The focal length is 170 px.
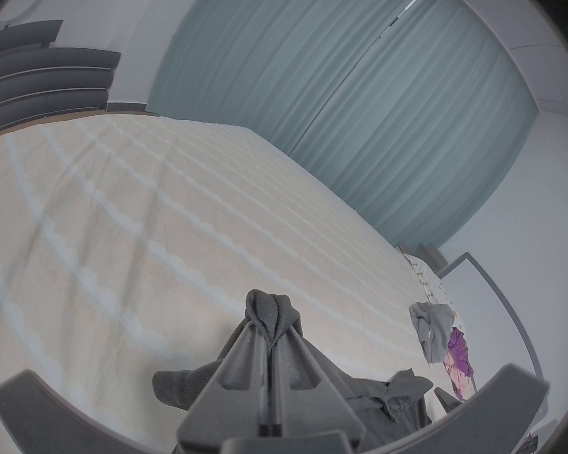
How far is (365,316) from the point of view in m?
0.315

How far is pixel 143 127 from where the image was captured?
317 millimetres

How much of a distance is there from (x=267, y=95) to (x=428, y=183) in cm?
148.0

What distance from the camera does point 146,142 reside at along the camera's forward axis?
0.279 metres

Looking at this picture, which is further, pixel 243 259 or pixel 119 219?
pixel 243 259

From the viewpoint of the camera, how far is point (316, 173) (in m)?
1.378

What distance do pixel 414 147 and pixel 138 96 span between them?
256.5 cm

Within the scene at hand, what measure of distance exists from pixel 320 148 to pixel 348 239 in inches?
37.76

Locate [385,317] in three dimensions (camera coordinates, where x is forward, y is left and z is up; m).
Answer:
(0.363, -0.251, -0.218)

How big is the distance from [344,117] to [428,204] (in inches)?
41.01

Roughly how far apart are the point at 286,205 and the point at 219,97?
4.607 ft

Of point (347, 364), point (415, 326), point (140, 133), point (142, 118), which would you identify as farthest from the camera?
point (415, 326)

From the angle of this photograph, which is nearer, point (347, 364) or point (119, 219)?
point (119, 219)

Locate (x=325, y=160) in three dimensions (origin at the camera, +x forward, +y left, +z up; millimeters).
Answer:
(1321, -332, 522)

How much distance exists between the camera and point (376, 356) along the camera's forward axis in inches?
9.74

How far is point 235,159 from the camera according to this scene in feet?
1.610

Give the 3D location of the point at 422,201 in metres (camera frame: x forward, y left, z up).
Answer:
(1.291, -1.202, 0.231)

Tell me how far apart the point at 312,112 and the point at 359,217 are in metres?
0.844

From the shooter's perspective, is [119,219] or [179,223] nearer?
[119,219]

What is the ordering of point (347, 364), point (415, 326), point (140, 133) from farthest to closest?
1. point (415, 326)
2. point (140, 133)
3. point (347, 364)

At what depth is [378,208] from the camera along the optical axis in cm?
140.5

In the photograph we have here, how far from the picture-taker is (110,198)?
15.4cm

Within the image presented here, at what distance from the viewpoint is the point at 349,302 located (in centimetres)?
31.7
